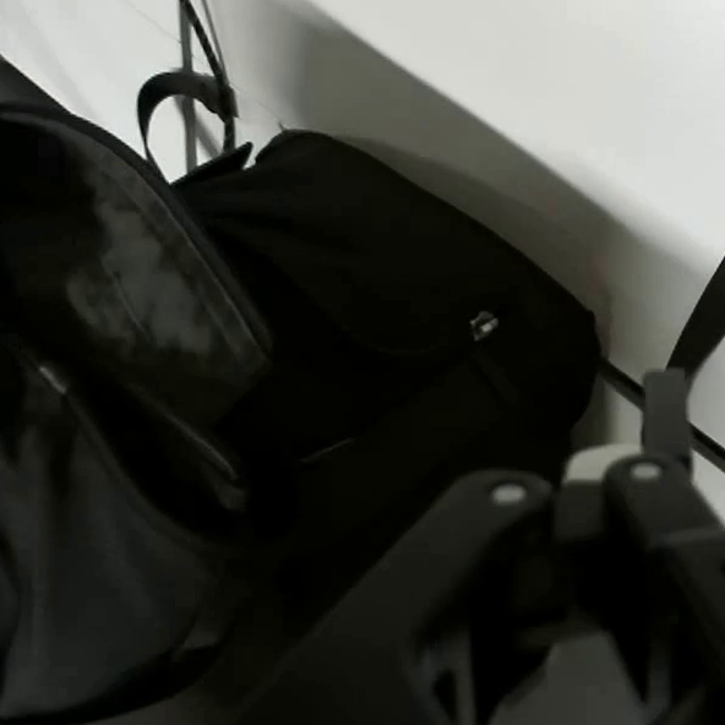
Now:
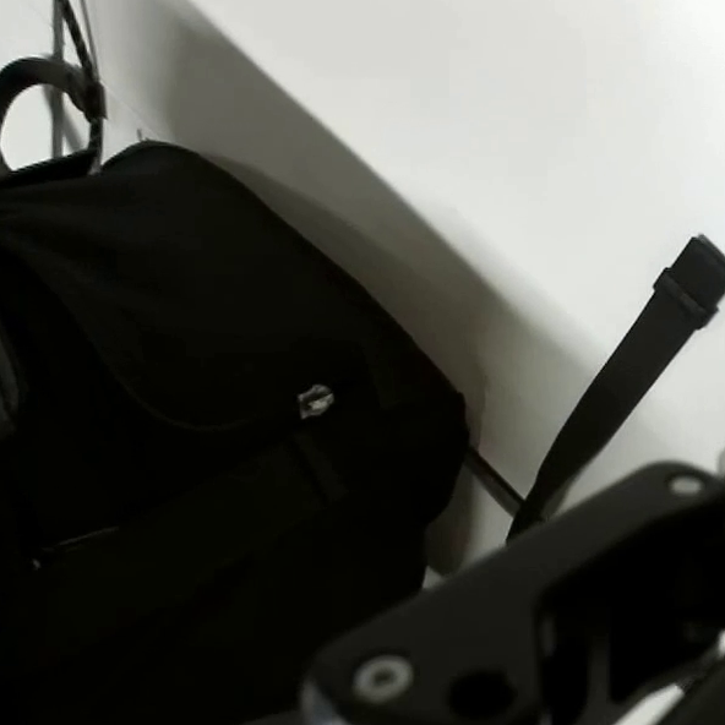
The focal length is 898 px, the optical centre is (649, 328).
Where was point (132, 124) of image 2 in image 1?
[268, 118]
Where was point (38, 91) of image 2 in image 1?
[171, 101]
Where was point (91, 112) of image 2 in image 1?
[224, 113]
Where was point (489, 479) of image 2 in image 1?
[618, 382]
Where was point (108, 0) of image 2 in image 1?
[233, 13]
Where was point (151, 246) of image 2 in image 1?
[328, 216]
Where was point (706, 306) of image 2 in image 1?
out of view
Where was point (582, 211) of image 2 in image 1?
[688, 137]
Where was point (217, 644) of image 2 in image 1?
hidden
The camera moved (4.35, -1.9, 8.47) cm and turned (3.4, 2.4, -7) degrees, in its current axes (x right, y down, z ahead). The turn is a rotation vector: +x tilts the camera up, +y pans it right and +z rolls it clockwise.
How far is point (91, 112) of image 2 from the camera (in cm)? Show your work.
Match in image 1: (224, 113)
Lens distortion: small
Corrected for the turn = (224, 113) rotated by (-3.4, -2.4, 7) degrees = (210, 112)
Disparity in x = 210 - 91 = 119 px
Pixels from centre = 210 - 649 = -439 px
Depth = (focal length · move right - pixels from centre · move ahead) / disparity = (898 · 4.35 - (-439) · 8.47) / 119 = (3906.3 - (-3718.33)) / 119 = 7624.63 / 119 = 64.1 cm
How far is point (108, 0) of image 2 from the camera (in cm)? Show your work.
Match in image 1: (233, 13)
Lens distortion: small
Corrected for the turn = (233, 13) rotated by (-3.4, -2.4, 7) degrees = (234, 16)
Disparity in x = 234 - 108 = 126 px
Pixels from centre = 234 - 649 = -415 px
Depth = (focal length · move right - pixels from centre · move ahead) / disparity = (898 · 4.35 - (-415) · 8.47) / 126 = (3906.3 - (-3515.05)) / 126 = 7421.35 / 126 = 58.9 cm
